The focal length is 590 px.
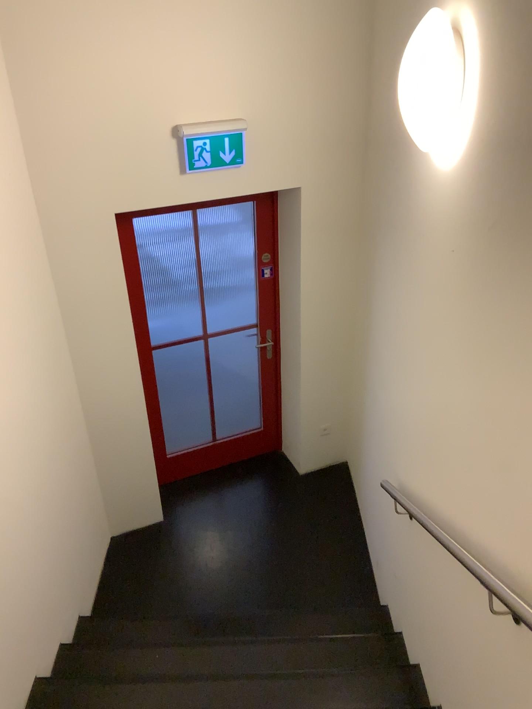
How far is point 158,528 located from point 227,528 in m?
0.46

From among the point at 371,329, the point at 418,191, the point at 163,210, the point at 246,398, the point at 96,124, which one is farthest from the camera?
the point at 246,398

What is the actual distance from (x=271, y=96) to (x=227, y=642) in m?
2.68

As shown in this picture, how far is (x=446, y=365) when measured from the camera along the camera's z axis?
1993mm

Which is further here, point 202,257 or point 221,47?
point 202,257

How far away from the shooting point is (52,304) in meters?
2.92

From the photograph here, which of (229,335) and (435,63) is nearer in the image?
(435,63)

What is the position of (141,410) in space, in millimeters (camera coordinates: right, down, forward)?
(-743, 380, 3551)

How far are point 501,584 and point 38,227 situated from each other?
7.73 feet

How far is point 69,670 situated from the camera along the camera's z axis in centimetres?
263

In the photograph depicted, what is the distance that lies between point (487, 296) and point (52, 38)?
6.88ft

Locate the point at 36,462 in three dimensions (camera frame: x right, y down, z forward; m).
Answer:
(-1.01, 0.51, 2.60)

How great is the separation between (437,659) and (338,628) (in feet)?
2.77

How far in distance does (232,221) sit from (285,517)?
198 centimetres

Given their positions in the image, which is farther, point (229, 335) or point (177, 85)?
point (229, 335)

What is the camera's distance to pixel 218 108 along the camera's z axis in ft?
9.50

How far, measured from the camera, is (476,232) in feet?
5.44

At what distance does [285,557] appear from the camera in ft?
12.0

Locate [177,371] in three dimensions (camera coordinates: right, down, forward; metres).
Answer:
(-0.59, 0.16, 3.96)

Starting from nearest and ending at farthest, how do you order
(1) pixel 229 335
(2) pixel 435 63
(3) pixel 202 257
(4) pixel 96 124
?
(2) pixel 435 63 < (4) pixel 96 124 < (3) pixel 202 257 < (1) pixel 229 335

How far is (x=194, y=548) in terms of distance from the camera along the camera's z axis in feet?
12.3

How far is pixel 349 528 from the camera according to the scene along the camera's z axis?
3.87 m

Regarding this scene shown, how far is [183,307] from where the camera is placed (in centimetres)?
377
